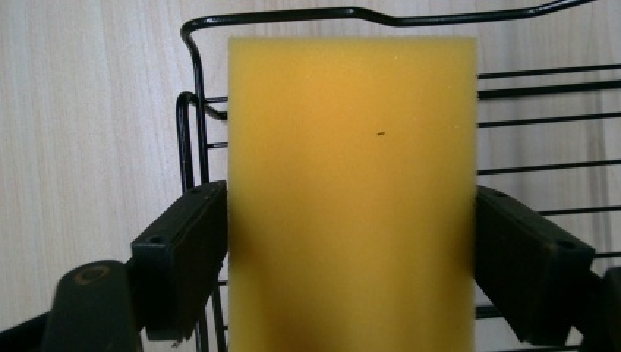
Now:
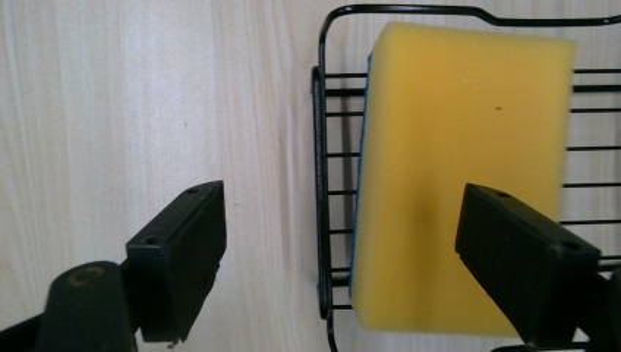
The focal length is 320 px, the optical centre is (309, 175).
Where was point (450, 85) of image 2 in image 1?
[310, 112]
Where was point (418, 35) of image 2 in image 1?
[269, 51]
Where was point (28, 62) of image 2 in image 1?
out of view
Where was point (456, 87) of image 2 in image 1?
[318, 113]
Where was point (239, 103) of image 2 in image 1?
[139, 132]
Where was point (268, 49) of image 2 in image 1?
[168, 70]
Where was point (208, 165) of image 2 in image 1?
[110, 202]
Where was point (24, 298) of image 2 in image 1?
out of view
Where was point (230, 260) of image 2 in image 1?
hidden
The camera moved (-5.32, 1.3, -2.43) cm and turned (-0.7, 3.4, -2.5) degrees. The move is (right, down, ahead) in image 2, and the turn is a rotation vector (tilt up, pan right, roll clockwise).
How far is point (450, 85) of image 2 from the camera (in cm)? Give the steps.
Match in image 1: (310, 112)
Lens distortion: small
Without the rotation = (310, 112) rotated by (0.7, -3.4, 2.5) degrees = (294, 108)
Disparity in x = 294 - 450 = -156 px
Pixels from centre = 294 - 309 = -15 px
Depth = (focal length * move right - pixels from centre * move ahead) / disparity = (320 * (-5.32) - (-15) * (-2.43)) / (-156) = (-1702.4 - 36.45) / (-156) = -1738.85 / (-156) = 11.1 cm
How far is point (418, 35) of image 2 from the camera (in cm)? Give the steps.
Match in image 1: (269, 51)
Lens distortion: small
Without the rotation = (269, 51) rotated by (0.7, -3.4, 2.5) degrees = (255, 43)
Disparity in x = 255 - 418 = -163 px
Pixels from centre = 255 - 309 = -54 px
Depth = (focal length * move right - pixels from centre * move ahead) / disparity = (320 * (-5.32) - (-54) * (-2.43)) / (-163) = (-1702.4 - 131.22) / (-163) = -1833.62 / (-163) = 11.2 cm
